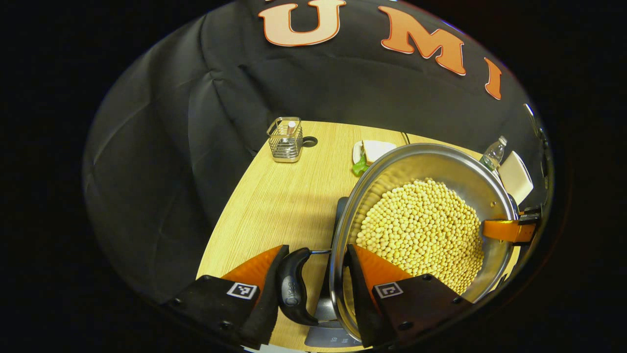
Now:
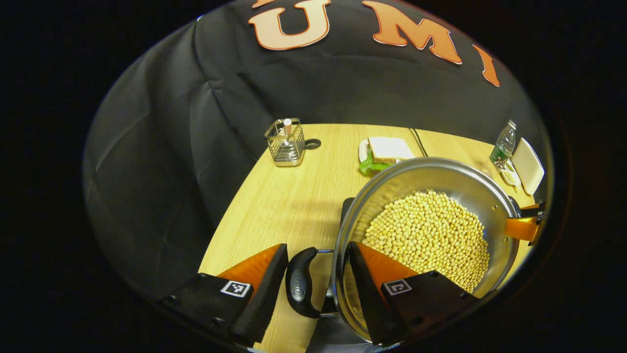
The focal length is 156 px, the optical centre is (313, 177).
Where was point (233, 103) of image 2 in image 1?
[233, 95]
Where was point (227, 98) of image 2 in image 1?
[227, 90]
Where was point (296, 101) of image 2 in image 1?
[295, 97]
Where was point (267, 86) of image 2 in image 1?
[268, 79]
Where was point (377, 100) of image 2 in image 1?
[378, 100]
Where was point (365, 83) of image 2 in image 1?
[367, 81]
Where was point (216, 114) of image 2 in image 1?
[215, 106]
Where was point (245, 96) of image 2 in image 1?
[245, 88]
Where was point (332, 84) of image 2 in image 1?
[334, 80]
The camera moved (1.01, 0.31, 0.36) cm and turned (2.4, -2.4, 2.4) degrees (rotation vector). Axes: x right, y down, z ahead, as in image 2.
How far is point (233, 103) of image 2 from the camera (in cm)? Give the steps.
In image 1: (233, 95)
Lens distortion: too large to triangulate
Estimated depth ≈ 48.1 cm
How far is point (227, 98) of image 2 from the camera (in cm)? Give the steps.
In image 1: (227, 90)
Lens distortion: too large to triangulate
Estimated depth ≈ 46.0 cm
